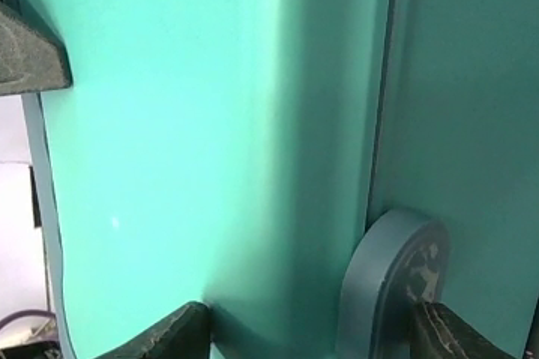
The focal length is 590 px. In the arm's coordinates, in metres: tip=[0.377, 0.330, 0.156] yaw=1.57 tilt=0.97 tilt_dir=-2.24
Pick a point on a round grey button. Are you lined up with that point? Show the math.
Round grey button: at (386, 301)
Going straight down, the gripper lands at: (309, 310)
Offset right in the image ≈ 0.020 m
Offset up in the image ≈ 0.008 m
Image right, in the arm's axes = (cos(yaw), sin(yaw)) = (cos(1.57), sin(1.57)) = (0.001, 1.000)
Image up, in the arm's axes = (-sin(yaw), cos(yaw)) = (-1.000, 0.001)
Move = offset right · image right + offset up · image up = 0.020 · (0.001, 1.000) + 0.008 · (-1.000, 0.001) = (-0.008, 0.020) m
Goal = tip + move = (0.377, 0.330) + (-0.008, 0.020) = (0.369, 0.350) m
Length of the move = √((-0.008)² + 0.020²) = 0.022 m
Lined up (within 0.02 m)? 0.022 ≥ 0.02, so no
